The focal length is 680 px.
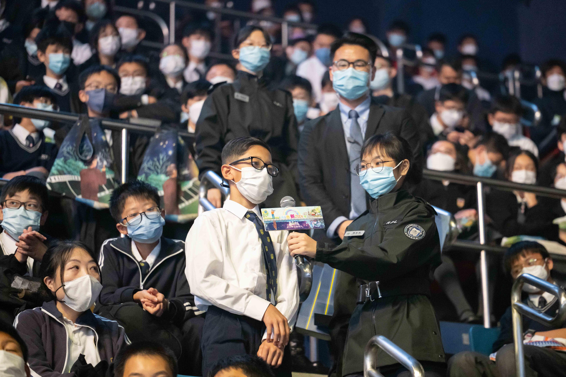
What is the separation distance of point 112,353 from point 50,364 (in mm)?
321

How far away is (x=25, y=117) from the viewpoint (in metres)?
5.14

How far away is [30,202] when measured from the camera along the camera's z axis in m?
4.39

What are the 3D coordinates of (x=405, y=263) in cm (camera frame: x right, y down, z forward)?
(61, 37, 340)

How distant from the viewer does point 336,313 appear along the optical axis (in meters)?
3.89

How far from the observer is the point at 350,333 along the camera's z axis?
353 centimetres

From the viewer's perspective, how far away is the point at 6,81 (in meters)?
6.54

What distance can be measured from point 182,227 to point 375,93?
12.4 ft

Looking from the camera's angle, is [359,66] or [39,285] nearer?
[39,285]

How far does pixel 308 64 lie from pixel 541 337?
19.4ft

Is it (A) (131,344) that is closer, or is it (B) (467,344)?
(A) (131,344)

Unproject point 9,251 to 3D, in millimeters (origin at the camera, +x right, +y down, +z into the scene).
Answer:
(-1711, 397, 4281)

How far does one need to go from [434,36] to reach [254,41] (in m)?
7.07

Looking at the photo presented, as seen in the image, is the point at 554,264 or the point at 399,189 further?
the point at 554,264

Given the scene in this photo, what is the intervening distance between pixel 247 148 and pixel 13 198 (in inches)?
67.5

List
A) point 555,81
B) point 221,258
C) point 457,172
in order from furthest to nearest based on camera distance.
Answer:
point 555,81, point 457,172, point 221,258

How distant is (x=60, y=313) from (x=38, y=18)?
199 inches

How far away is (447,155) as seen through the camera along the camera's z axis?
22.6 feet

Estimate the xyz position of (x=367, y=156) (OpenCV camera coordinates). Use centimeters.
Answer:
(48, -18, 387)

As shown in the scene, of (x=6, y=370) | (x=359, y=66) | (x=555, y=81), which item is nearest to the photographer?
(x=6, y=370)

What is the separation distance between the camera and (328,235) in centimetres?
428

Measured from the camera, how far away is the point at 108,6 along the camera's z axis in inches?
340

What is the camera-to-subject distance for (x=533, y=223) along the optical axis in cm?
630
